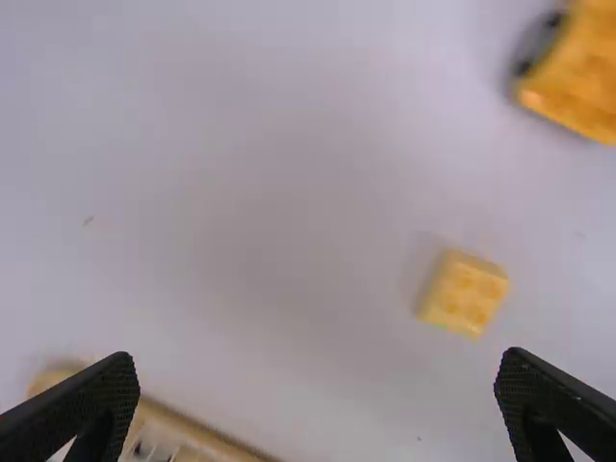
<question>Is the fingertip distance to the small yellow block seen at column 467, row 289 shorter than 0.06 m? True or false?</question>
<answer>False.</answer>
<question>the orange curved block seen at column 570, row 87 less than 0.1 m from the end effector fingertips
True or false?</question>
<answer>False.</answer>
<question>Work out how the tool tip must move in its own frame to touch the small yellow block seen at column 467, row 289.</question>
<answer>0.080 m right, 0.042 m down and 0.097 m forward.</answer>
